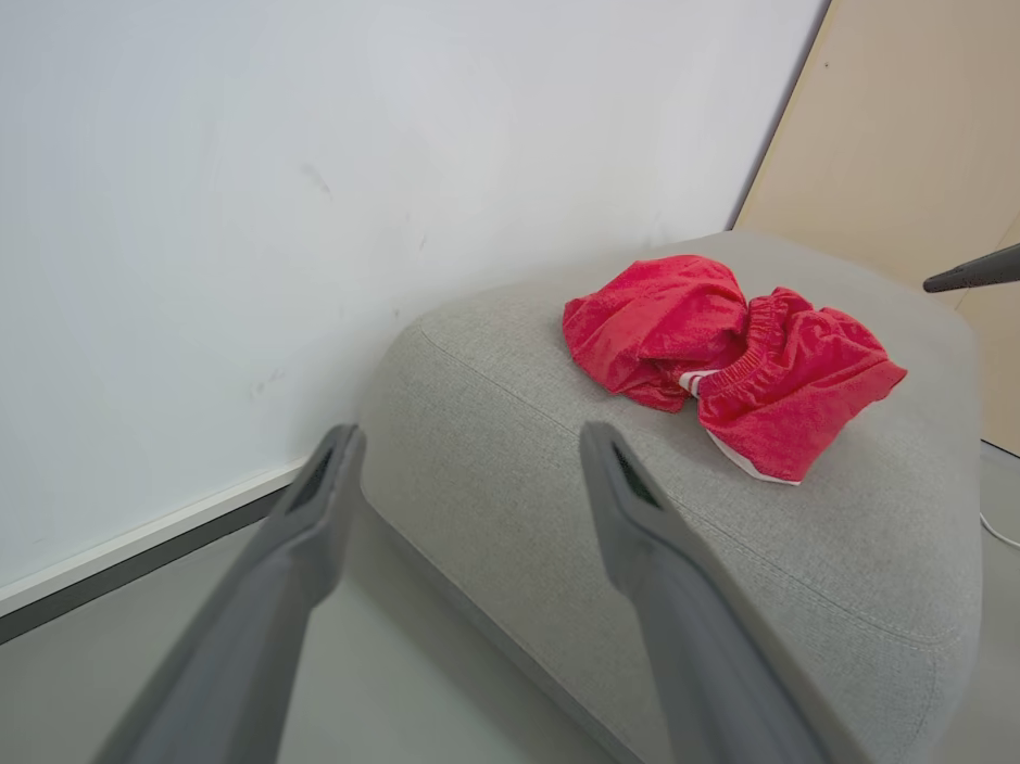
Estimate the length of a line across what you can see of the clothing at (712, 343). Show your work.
Actual size ≈ 20.8 cm
Opposite edges: (610, 283), (847, 423)
Size in pixels = √((847 - 610)² + (423 - 283)²) = 275 px
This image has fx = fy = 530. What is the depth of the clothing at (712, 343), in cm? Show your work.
Distance from the camera = focal length × actual size / size in pixels = 530 × 20.8 / 275 = 40.1 cm
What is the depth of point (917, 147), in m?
1.08
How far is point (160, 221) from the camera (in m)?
0.43
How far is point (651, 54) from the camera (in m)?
0.83
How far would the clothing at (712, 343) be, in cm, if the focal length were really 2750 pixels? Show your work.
Distance from the camera = focal length × actual size / size in pixels = 2750 × 20.8 / 275 = 208.0 cm
